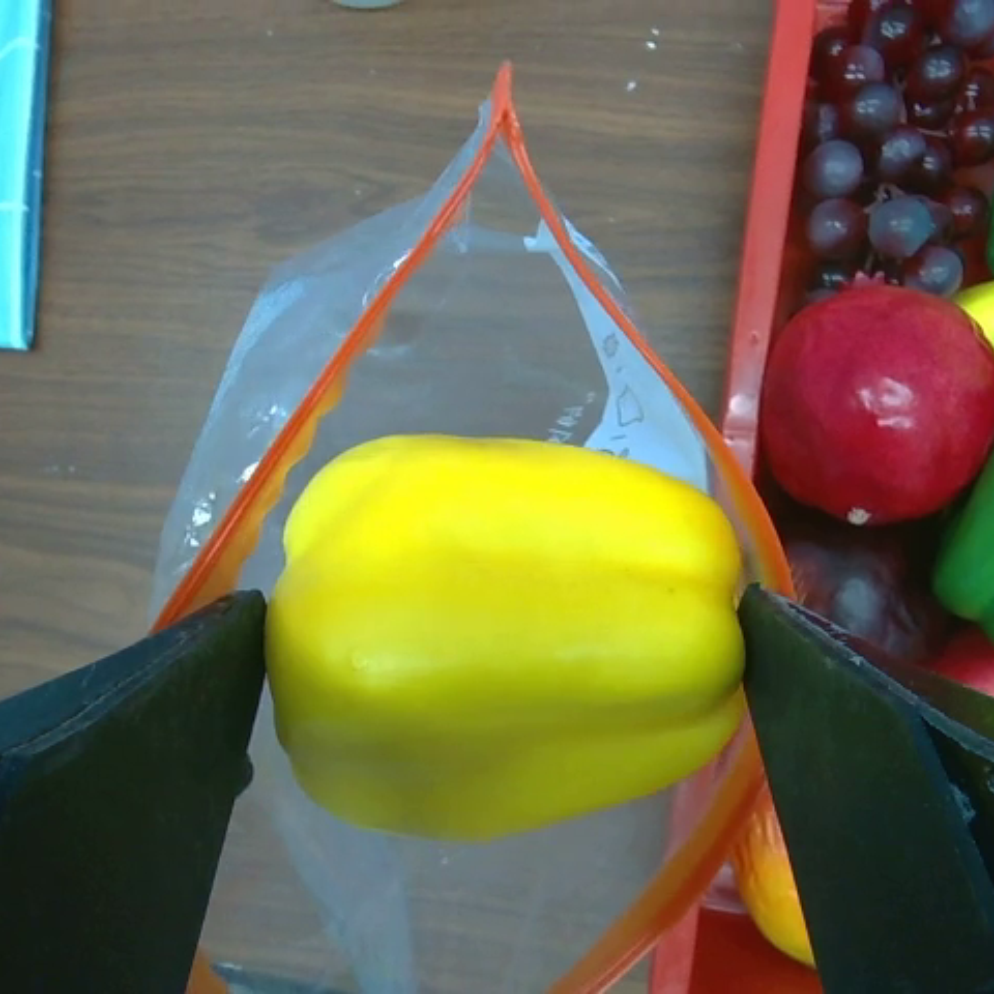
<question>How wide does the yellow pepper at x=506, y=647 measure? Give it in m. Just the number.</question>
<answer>0.076</answer>
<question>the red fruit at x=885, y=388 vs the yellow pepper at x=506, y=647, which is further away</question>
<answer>red fruit</answer>
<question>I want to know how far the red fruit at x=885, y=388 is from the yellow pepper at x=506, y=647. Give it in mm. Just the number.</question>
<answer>169</answer>
